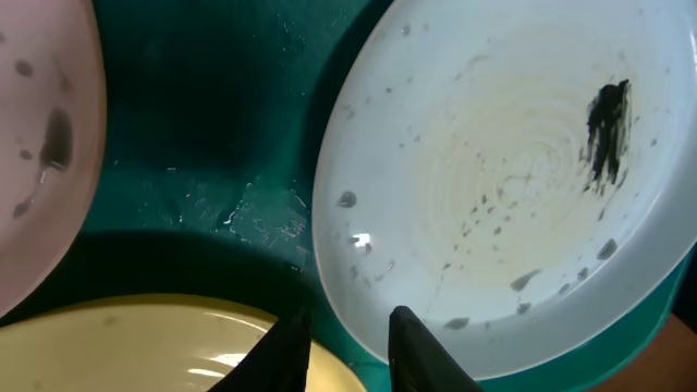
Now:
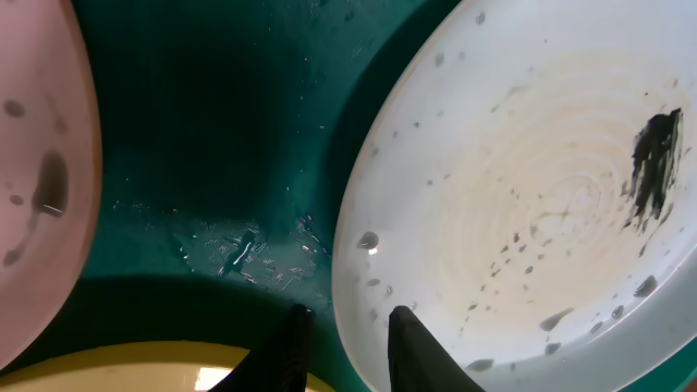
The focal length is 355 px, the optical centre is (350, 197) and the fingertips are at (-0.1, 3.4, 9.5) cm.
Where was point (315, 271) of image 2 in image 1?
[298, 229]
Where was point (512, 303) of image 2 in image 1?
[483, 262]
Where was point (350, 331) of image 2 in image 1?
[334, 288]
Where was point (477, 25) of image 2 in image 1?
out of view
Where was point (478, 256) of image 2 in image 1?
[450, 216]
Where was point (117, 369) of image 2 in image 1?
[116, 314]
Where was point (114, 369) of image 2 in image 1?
[113, 314]
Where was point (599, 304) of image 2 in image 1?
[565, 266]
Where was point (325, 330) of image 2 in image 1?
[310, 286]
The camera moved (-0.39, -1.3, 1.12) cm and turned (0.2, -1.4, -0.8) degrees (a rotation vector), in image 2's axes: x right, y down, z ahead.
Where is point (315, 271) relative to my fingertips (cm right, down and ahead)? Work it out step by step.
In image 1: (298, 229)
Lens distortion: small
Without the rotation = (298, 229) rotated by (-0.2, 1.4, 0.8) degrees = (306, 229)
Parallax in y = 229 − 271 = -42 px
Pixels from centre = 229 − 197 = 32 px
Depth = (focal length × move down − pixels from centre × move ahead) ÷ parallax = (355 × (-1.3) − 32 × 1.12) ÷ (-42) = (-461.5 − 35.84) ÷ (-42) = -497.34 ÷ (-42) = 11.8 cm
Right of the camera = (x − centre x) × depth ÷ focal length = (315 − 350) × 11.8 ÷ 355 = -1.2 cm
Down from the camera = (y − centre y) × depth ÷ focal length = (271 − 197) × 11.8 ÷ 355 = 2.5 cm
From the fingertips = (right, down, depth) − fingertips = (-1.2, 2.5, 11.8) − (-0.1, 3.4, 9.5) = (-1.1, -0.9, 2.3) cm
Would the fingertips close on that exact spot? no
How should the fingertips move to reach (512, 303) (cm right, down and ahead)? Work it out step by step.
In image 1: (483, 262)
Lens distortion: small
Without the rotation = (483, 262) rotated by (-0.2, 1.4, 0.8) degrees = (492, 266)
Parallax in y = 266 − 303 = -37 px
Pixels from centre = 266 − 197 = 69 px
Depth = (focal length × move down − pixels from centre × move ahead) ÷ parallax = (355 × (-1.3) − 69 × 1.12) ÷ (-37) = (-461.5 − 77.28) ÷ (-37) = -538.78 ÷ (-37) = 14.6 cm
Right of the camera = (x − centre x) × depth ÷ focal length = (512 − 350) × 14.6 ÷ 355 = 6.7 cm
Down from the camera = (y − centre y) × depth ÷ focal length = (303 − 197) × 14.6 ÷ 355 = 4.4 cm
From the fingertips = (right, down, depth) − fingertips = (6.7, 4.4, 14.6) − (-0.1, 3.4, 9.5) = (6.8, 1.0, 5.1) cm
Would the fingertips close on that exact spot? no
